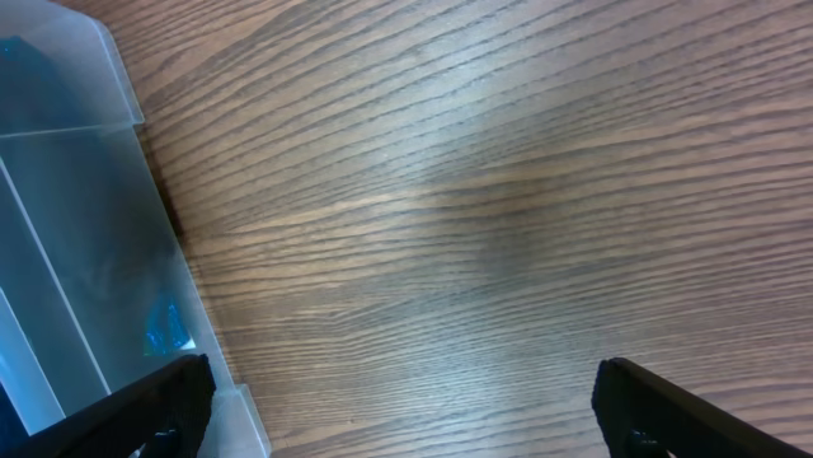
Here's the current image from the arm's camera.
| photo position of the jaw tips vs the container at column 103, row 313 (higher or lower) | lower |
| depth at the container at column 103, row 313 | 23.8 cm |
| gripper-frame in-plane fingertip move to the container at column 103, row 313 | left: 17.5 cm; down: 7.3 cm |
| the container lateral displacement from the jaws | left: 17.5 cm |
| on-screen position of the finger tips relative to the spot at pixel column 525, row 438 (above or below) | above |
